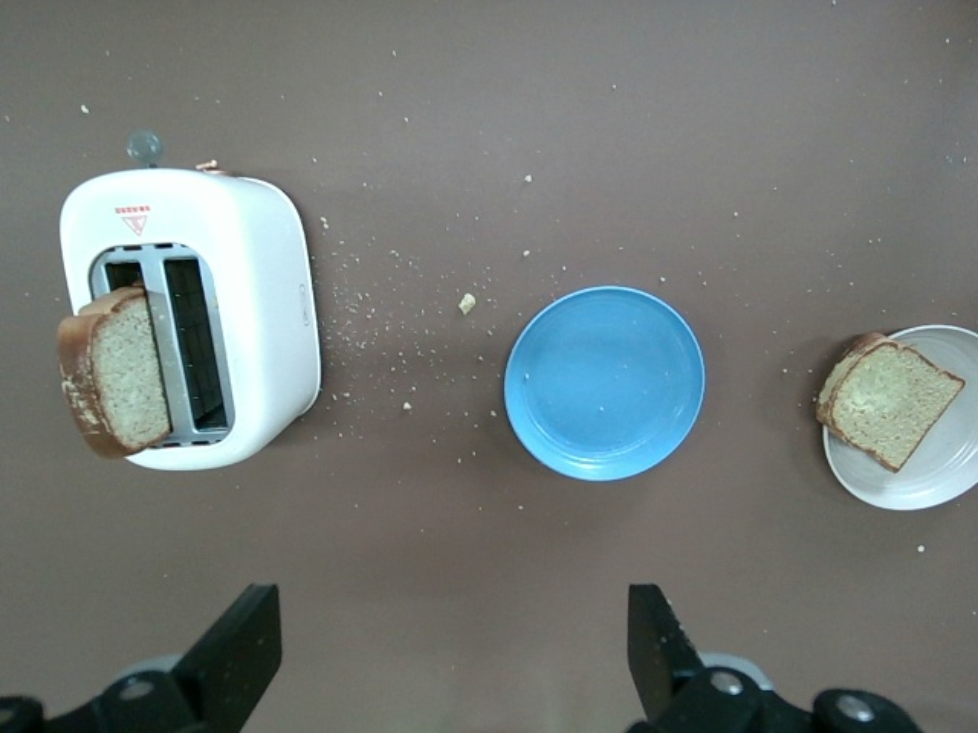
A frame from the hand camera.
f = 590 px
The straight-line distance between the gripper tips and the toaster @ (211, 243) is 345 millimetres.
